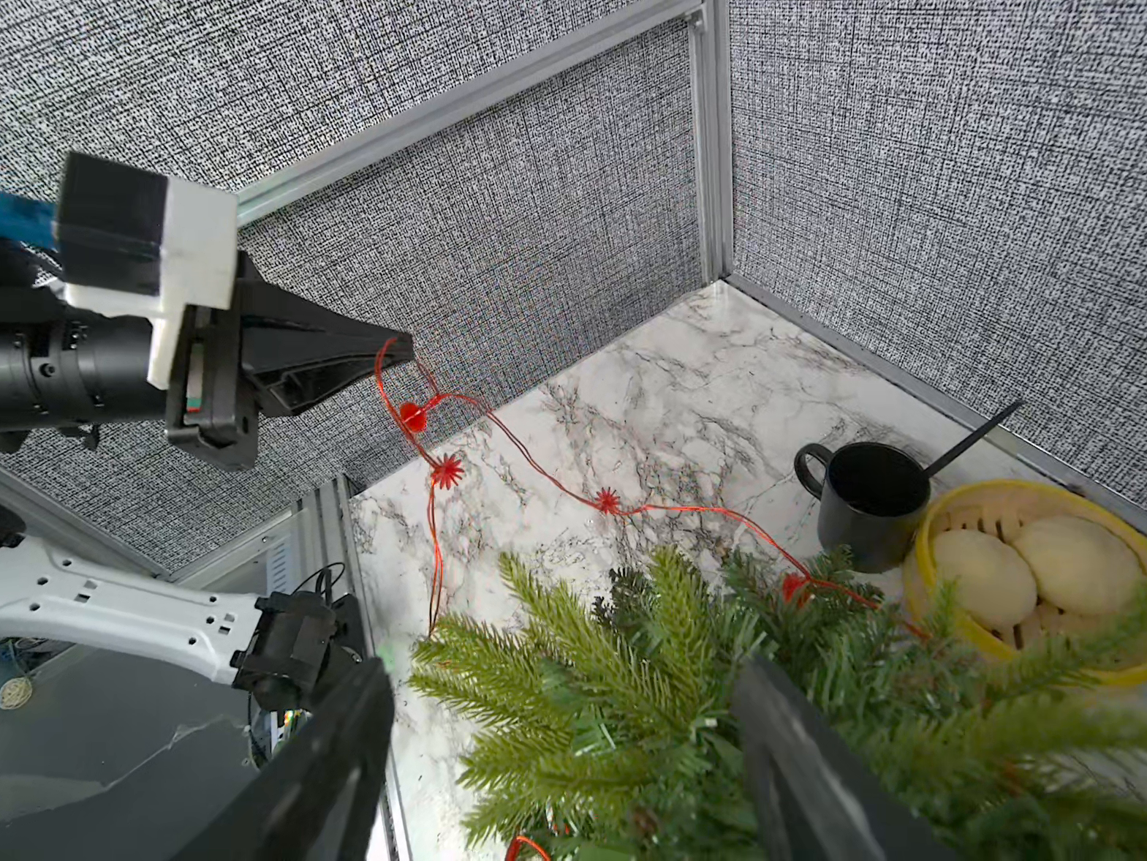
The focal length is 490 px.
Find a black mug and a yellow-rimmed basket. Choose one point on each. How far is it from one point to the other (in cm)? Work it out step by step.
Black mug: pixel (876, 490), depth ≈ 49.0 cm
Yellow-rimmed basket: pixel (993, 505), depth ≈ 45.2 cm
Difference in the image plane ≈ 8.4 cm
Depth difference = 49.0 - 45.2 = 3.8 cm
Distance = sqrt(difference in the image plane^2 + depth difference^2) = sqrt(8.4^2 + 3.8^2) = 9.2 cm
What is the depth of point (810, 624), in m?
0.21
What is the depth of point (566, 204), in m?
0.74
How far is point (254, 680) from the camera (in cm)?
45.5
